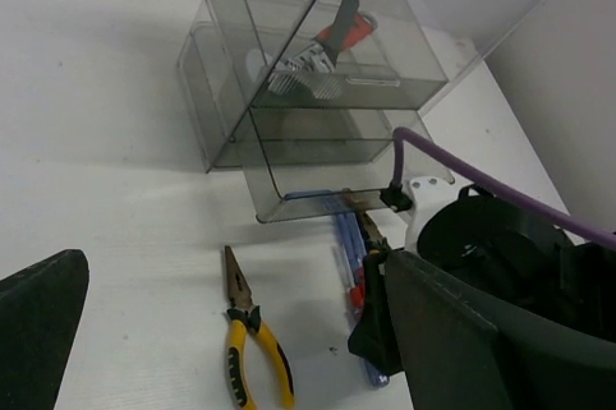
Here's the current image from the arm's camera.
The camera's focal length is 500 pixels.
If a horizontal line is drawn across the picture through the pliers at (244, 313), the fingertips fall above it.
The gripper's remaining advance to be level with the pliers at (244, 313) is 5 inches.
